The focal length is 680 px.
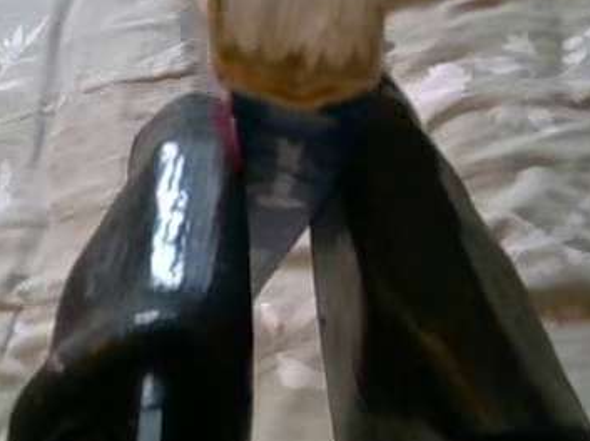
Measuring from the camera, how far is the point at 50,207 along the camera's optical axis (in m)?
0.481

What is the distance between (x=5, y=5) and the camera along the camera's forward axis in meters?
0.623

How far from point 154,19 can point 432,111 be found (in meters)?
0.264

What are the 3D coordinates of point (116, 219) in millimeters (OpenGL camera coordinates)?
(-20, 0, -71)

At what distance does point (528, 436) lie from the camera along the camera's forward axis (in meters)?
0.070

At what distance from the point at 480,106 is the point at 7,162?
0.366m

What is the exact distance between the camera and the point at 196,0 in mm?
597

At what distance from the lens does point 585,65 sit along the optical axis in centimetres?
51.5

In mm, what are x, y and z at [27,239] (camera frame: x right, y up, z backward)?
(-192, -14, -467)

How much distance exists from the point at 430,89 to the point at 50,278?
31.2 centimetres

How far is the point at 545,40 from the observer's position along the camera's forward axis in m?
0.533

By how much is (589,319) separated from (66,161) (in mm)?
378

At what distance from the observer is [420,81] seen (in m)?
0.523

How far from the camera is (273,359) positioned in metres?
0.400

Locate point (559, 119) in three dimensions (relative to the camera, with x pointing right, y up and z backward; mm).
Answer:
(189, 73, -488)

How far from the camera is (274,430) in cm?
37.6
